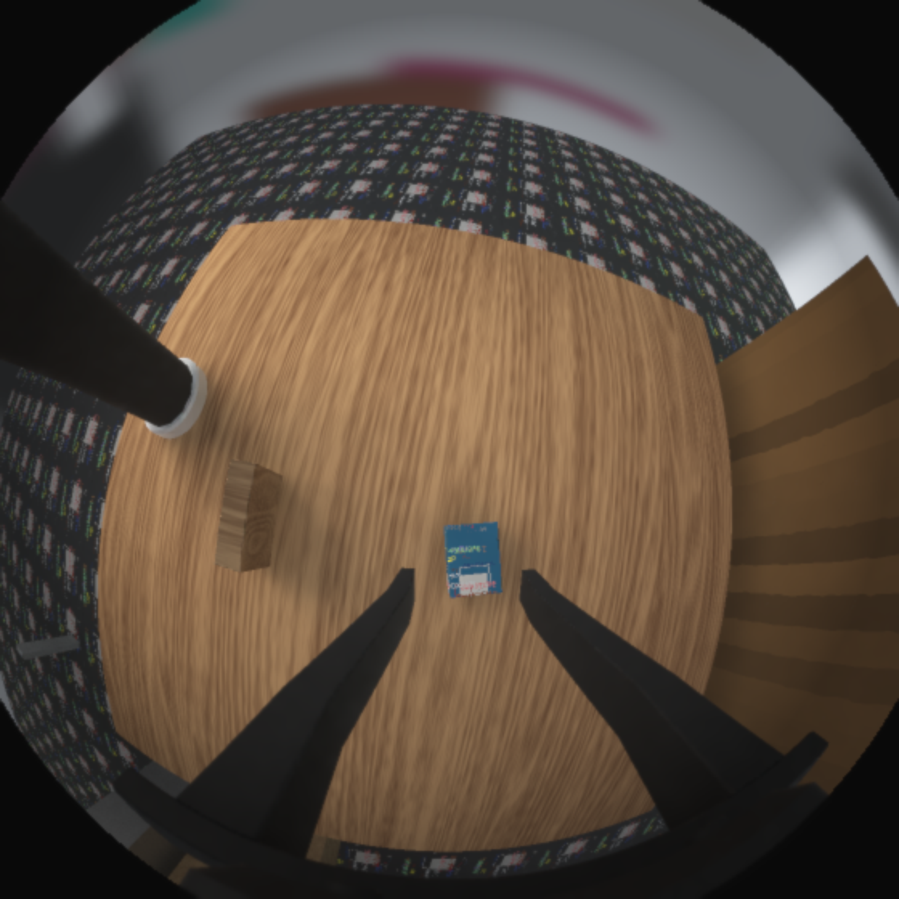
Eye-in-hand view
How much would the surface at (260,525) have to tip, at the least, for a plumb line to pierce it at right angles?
about 90 degrees
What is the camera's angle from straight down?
about 16 degrees
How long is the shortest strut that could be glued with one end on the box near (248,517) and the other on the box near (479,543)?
about 14.9 cm
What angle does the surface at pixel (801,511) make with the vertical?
about 0 degrees
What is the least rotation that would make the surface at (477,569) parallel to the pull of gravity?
about 90 degrees
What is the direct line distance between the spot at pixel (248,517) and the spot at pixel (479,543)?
about 17.9 cm
